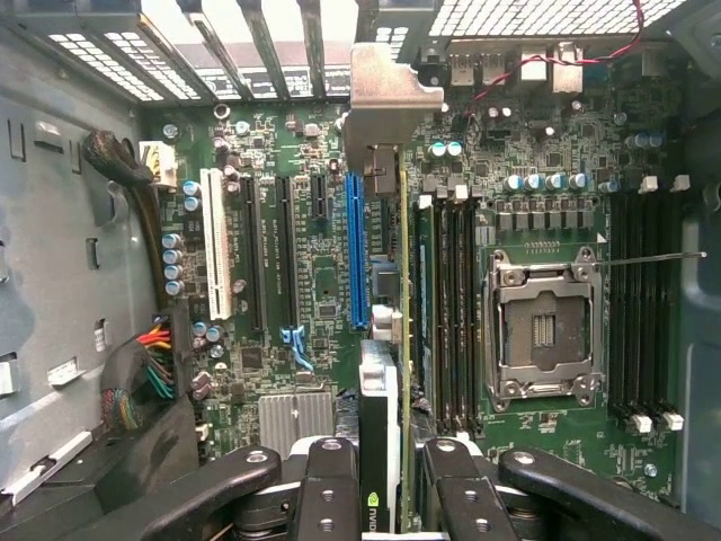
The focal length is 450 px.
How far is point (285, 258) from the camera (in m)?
0.27
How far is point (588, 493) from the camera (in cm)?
8.6
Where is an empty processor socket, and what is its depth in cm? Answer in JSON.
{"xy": [541, 327], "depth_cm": 27.6}
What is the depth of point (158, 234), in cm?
25.8
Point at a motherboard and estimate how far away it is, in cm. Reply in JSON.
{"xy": [305, 282], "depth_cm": 26.8}
